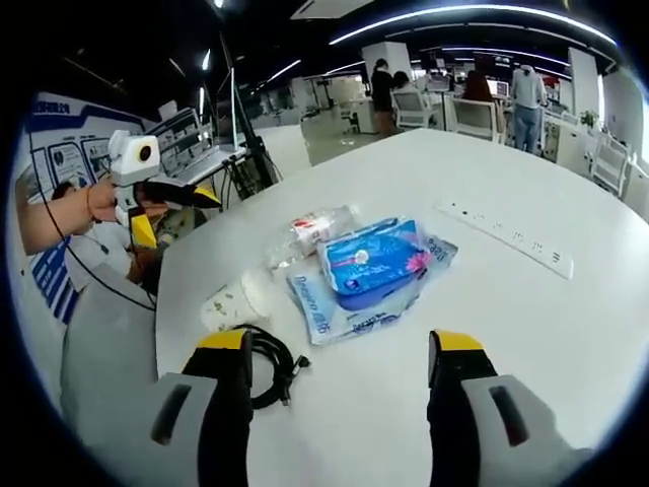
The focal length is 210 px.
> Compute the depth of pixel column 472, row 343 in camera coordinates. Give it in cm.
Around 7.5 cm
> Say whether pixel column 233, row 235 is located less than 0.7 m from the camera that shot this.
Yes
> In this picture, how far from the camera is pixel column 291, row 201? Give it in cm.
Around 52.5 cm
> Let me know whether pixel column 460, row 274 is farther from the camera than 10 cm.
Yes
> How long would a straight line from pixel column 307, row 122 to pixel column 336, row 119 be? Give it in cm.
Around 67.5 cm
